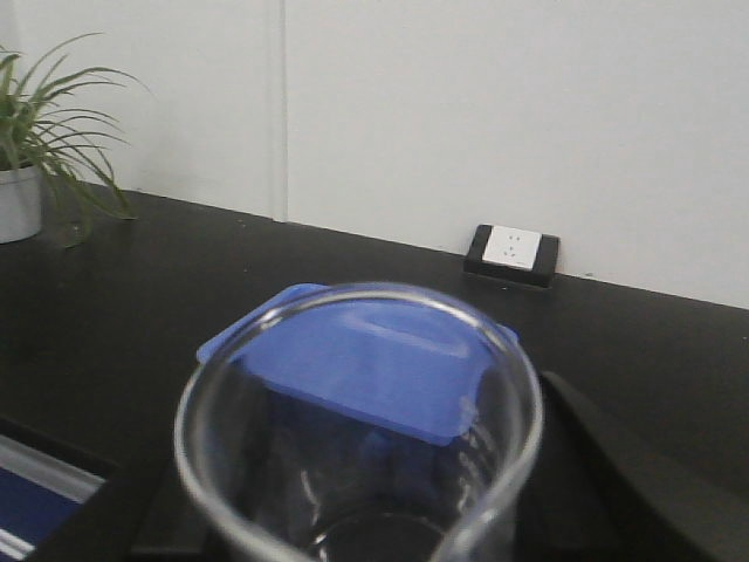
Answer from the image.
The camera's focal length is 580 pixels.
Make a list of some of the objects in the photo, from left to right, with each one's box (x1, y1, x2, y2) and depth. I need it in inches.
1. potted green plant: [0, 34, 137, 245], 42.0 in
2. blue cloth: [197, 285, 493, 445], 4.7 in

